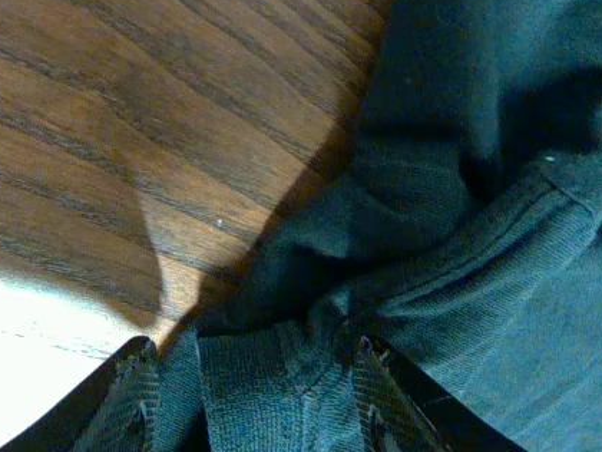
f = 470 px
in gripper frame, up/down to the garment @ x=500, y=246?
That's 0.7 inches up, gripper frame.
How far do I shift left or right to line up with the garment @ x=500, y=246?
Close to 2.2 inches to the right.
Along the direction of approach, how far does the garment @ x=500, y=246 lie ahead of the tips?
0.7 inches from the fingertips.
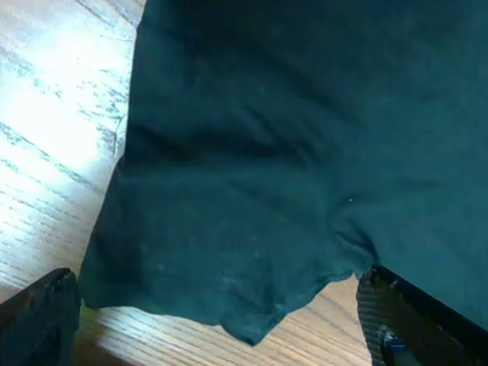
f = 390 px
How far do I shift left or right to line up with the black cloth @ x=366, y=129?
Close to 3.1 inches to the right.
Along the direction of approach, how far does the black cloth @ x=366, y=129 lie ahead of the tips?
4.7 inches from the fingertips.
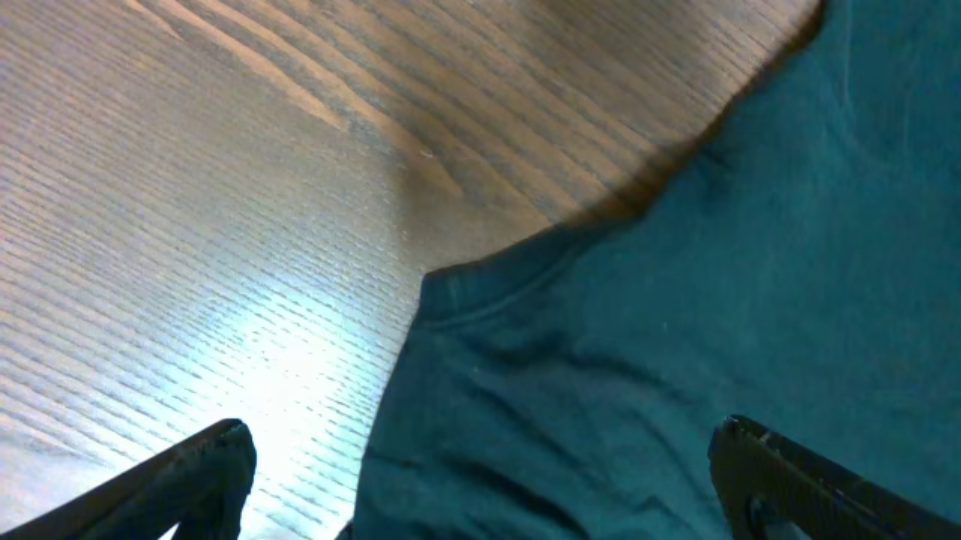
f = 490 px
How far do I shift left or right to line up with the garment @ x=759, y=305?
Close to 5.7 inches to the right.
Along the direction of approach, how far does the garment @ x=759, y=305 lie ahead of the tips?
5.9 inches from the fingertips.
